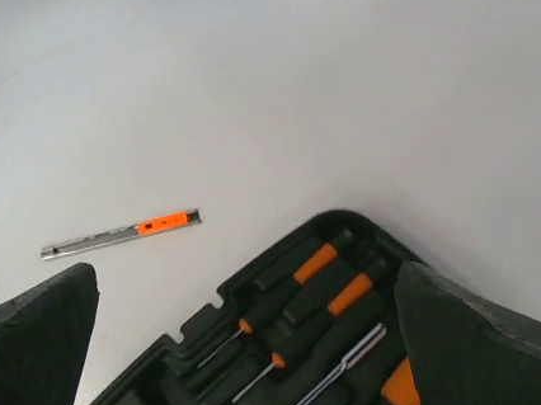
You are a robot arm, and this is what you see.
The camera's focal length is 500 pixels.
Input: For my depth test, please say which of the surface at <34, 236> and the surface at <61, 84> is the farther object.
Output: surface at <61, 84>
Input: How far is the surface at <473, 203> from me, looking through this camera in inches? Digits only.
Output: 14.0
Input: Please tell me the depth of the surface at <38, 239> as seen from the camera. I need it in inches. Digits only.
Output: 15.0
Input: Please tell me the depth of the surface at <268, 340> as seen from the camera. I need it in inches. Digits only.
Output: 12.2
